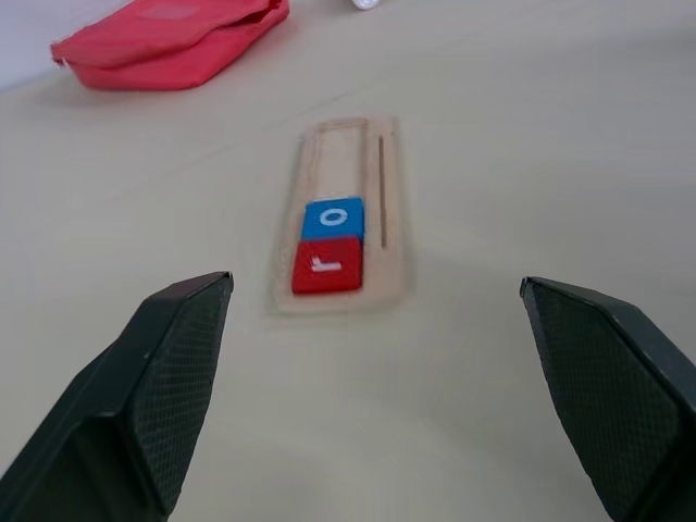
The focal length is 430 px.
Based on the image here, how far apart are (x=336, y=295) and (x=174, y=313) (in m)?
0.130

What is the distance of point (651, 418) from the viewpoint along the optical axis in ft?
0.200

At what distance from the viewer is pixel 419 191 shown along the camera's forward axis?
0.796ft

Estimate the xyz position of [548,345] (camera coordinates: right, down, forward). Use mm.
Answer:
(43, 18, 91)

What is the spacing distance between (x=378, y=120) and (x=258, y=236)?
5.46 inches

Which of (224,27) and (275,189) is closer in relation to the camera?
(275,189)

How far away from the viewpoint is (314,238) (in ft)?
0.737

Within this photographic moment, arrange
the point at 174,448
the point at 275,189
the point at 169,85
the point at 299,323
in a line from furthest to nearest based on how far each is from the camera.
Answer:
the point at 169,85 > the point at 275,189 > the point at 299,323 > the point at 174,448

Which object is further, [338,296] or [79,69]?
[79,69]

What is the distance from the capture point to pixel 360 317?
186 mm

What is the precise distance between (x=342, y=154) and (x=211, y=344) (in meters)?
0.225

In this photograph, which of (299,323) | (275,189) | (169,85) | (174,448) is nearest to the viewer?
(174,448)

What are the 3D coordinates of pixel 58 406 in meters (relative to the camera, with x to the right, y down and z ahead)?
(-0.040, 0.020, 0.058)

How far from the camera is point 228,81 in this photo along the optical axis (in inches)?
17.90

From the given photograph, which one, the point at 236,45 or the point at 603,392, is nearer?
the point at 603,392

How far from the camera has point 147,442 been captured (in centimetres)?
6.0

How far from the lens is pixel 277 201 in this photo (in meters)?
0.265

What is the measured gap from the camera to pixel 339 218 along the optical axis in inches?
9.16

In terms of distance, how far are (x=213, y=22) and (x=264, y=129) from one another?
0.664ft

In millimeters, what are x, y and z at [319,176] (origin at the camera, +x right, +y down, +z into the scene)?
(-19, -56, 276)

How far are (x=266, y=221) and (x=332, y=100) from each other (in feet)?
0.523

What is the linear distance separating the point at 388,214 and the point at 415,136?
8.5cm

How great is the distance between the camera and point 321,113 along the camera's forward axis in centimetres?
34.7
